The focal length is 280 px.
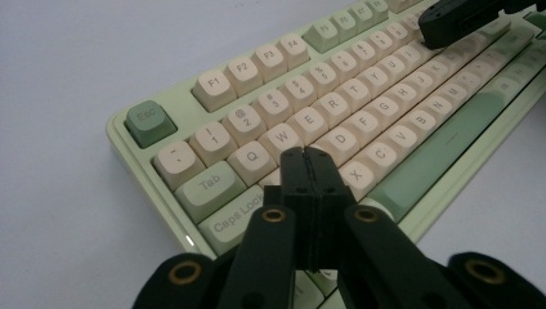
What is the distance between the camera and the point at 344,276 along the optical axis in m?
0.071

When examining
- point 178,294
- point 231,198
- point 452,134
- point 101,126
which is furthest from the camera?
point 101,126

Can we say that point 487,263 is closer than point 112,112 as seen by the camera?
Yes

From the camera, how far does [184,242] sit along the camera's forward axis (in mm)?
116

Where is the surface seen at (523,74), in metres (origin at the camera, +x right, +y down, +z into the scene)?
(0.171, -0.055, 0.189)

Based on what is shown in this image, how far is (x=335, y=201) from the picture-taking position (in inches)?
2.81

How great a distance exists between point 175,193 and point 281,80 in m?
0.088

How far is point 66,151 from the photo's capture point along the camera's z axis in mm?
162

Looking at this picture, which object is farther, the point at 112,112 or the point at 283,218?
the point at 112,112

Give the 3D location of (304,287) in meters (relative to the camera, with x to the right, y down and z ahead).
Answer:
(0.012, 0.050, 0.105)

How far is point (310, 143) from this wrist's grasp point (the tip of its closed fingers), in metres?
0.037

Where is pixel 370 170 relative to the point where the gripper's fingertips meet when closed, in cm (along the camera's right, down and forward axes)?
(3.7, 0.0, 2.2)

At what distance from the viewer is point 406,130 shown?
15.1 cm

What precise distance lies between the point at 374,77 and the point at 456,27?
2.59 inches

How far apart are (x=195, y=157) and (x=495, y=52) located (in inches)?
8.65

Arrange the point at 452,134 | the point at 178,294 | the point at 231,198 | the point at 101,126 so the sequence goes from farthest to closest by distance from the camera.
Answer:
the point at 101,126 → the point at 452,134 → the point at 231,198 → the point at 178,294

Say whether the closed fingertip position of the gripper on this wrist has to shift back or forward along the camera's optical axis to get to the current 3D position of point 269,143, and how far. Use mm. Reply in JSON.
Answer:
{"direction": "forward", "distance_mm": 24}

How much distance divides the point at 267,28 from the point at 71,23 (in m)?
0.160

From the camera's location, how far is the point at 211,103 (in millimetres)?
147

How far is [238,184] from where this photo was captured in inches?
4.98

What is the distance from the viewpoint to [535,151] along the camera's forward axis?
7.42 inches

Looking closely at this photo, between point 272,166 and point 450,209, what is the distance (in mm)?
109

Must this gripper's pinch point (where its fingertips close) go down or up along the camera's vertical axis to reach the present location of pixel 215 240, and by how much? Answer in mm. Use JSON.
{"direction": "down", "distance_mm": 27}

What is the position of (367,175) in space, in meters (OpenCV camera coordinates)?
(0.045, 0.010, 0.134)

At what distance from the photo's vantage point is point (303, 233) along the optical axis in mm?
74

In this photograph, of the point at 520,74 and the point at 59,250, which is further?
the point at 520,74
